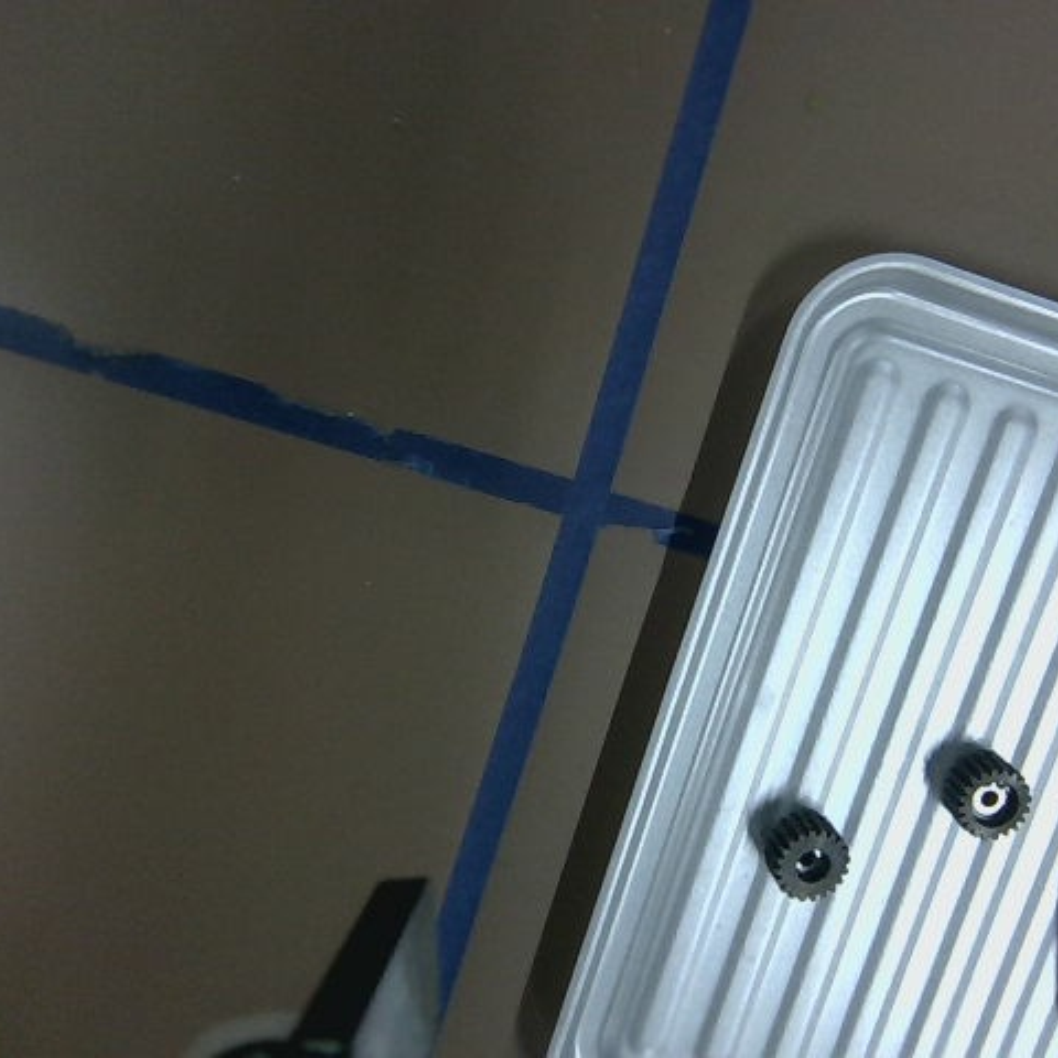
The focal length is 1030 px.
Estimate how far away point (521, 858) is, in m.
0.28
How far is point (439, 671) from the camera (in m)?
0.27
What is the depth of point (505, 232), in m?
0.25
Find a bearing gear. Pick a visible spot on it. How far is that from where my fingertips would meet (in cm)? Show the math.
Where the fingertips would meet: pixel (738, 898), depth ≈ 16.0 cm
Bearing gear: pixel (803, 849), depth ≈ 27.4 cm
Forward = object depth - fingertip depth = 27.4 - 16.0 = 11.4 cm
Right of the fingertips ≈ 2.6 cm
Down from the fingertips ≈ 2.8 cm
Total distance = √(forward² + right² + down²) = √(11.4² + 2.6² + 2.8²) = 12.0 cm
